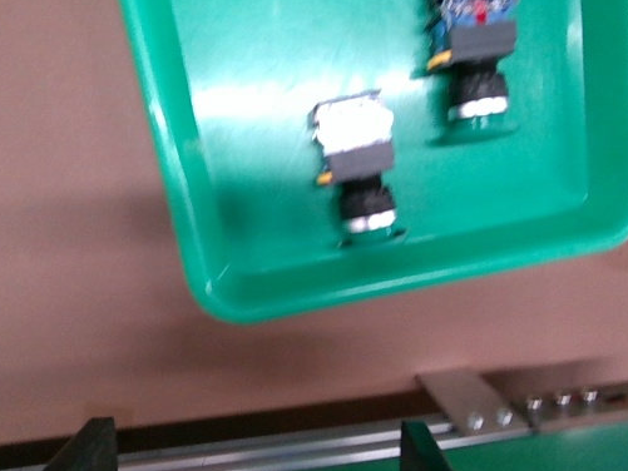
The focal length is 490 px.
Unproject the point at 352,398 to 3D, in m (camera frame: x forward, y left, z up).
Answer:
(0.294, -0.024, -0.100)

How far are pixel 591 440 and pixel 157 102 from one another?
0.265 meters

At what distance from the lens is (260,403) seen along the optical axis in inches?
11.33

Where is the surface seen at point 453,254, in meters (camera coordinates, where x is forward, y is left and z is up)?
(0.269, -0.076, -0.011)

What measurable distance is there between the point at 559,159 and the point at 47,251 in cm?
29.1

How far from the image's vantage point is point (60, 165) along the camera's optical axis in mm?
253

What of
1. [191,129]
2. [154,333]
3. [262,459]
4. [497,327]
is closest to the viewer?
[262,459]

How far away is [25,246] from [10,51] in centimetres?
10.0

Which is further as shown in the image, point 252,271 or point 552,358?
point 552,358

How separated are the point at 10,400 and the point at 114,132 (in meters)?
0.169

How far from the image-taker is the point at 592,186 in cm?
28.4

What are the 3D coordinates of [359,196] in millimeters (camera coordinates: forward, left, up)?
(246, -22, 20)

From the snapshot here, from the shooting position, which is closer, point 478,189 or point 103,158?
point 103,158

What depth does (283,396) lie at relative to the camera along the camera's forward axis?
289 millimetres

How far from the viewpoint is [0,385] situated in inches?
10.63

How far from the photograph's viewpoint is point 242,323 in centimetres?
27.9

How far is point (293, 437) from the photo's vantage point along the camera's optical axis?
245 millimetres

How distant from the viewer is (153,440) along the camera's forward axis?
285 millimetres

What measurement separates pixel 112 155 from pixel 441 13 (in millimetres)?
181

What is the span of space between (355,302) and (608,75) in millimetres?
182

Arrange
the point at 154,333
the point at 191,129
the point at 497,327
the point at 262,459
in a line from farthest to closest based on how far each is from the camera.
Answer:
the point at 497,327 → the point at 154,333 → the point at 191,129 → the point at 262,459

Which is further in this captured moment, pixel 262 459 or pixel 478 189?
pixel 478 189

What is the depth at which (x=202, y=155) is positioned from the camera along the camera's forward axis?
25.8cm
